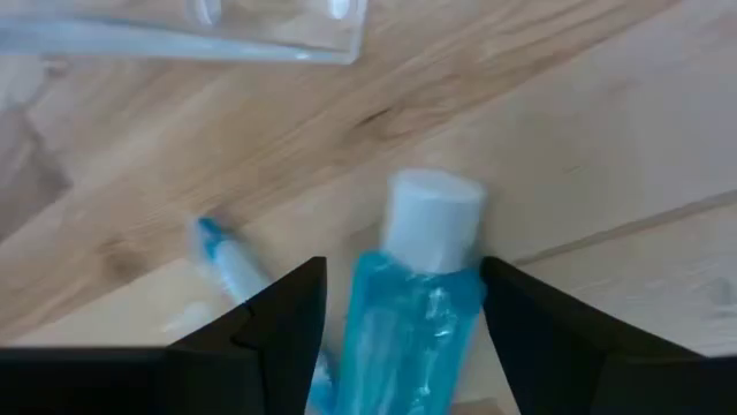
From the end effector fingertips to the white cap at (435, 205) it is 2.4 cm.
